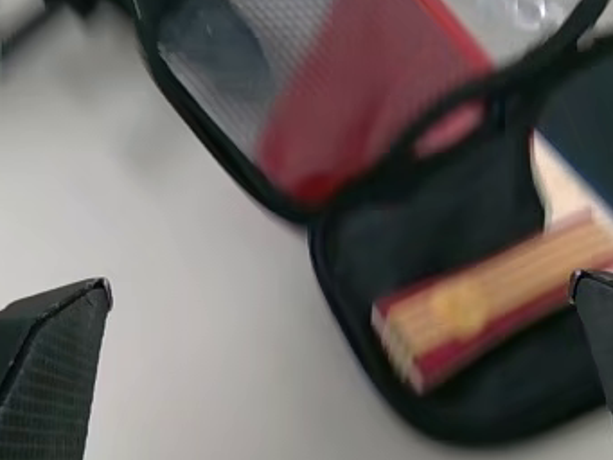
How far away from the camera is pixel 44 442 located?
0.076 meters

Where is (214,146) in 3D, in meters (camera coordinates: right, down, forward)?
(-0.038, -0.034, 0.290)

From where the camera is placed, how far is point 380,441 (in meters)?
0.245

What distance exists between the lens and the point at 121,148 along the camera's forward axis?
0.306 m

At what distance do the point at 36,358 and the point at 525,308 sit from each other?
0.221 m

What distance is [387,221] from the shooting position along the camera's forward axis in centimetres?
28.5

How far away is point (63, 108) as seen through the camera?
0.317m

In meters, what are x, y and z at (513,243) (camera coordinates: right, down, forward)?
(0.081, 0.005, 0.285)

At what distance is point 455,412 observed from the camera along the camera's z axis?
0.818 ft

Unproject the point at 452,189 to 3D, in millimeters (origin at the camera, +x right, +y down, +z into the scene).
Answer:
(60, -17, 297)

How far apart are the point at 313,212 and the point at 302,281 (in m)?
0.029

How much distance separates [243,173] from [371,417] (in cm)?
10.8

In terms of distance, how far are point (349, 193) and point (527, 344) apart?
89mm

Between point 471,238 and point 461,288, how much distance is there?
0.027m

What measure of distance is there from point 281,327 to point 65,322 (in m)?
0.184

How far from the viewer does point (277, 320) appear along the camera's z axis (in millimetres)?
268

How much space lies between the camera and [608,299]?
99mm

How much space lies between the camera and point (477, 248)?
0.283 metres
